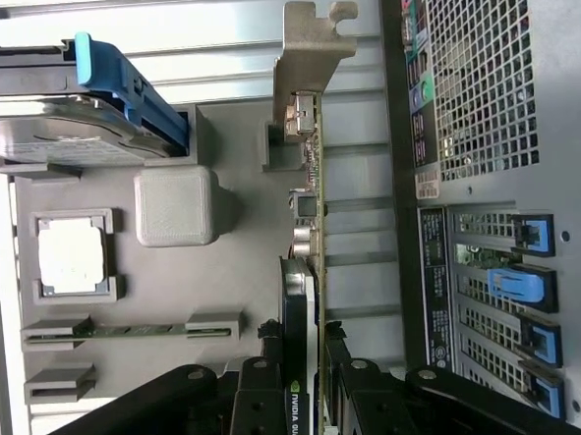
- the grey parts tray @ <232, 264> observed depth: 11 inches.
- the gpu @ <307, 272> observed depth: 6 inches.
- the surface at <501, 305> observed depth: 7 inches.
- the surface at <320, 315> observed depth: 6 inches.
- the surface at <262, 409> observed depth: 3 inches.
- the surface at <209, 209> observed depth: 5 inches.
